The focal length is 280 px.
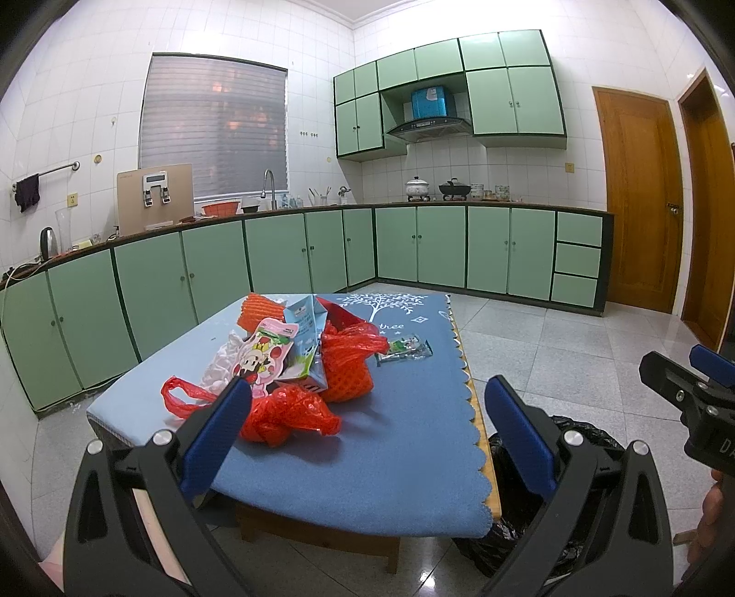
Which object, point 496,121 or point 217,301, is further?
point 496,121

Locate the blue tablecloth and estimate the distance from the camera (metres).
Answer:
[394, 441], 0.254 metres

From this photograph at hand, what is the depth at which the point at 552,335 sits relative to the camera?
1.469 meters

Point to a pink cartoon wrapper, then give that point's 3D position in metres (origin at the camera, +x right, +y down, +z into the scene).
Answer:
[264, 356], at (-0.122, 0.063, 0.308)

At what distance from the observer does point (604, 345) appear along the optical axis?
4.103 ft

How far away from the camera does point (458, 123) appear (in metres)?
1.985

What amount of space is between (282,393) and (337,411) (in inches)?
3.36

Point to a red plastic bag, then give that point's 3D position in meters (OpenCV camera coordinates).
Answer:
(285, 415), at (-0.076, 0.104, 0.234)

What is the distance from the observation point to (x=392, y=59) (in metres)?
2.053

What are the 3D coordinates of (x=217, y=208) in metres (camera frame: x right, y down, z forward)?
(-0.960, -0.586, 1.526)

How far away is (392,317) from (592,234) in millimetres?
1888

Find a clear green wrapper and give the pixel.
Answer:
(404,348)

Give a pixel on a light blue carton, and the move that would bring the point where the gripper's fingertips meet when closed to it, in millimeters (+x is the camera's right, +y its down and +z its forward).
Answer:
[305, 340], offset (-74, 9, 186)

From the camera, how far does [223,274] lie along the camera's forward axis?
5.216 ft

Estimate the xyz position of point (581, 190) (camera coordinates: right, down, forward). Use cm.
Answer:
(188.0, -98.9, 183.9)

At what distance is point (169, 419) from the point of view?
10.49 inches

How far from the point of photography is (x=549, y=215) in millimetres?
1698

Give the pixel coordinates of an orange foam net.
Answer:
(348,374)

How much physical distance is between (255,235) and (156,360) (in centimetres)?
146.5

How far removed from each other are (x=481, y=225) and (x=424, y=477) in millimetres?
2170

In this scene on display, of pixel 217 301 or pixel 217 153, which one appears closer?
pixel 217 301

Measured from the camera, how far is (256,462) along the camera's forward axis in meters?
0.222

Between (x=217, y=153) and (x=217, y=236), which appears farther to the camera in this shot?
(x=217, y=153)
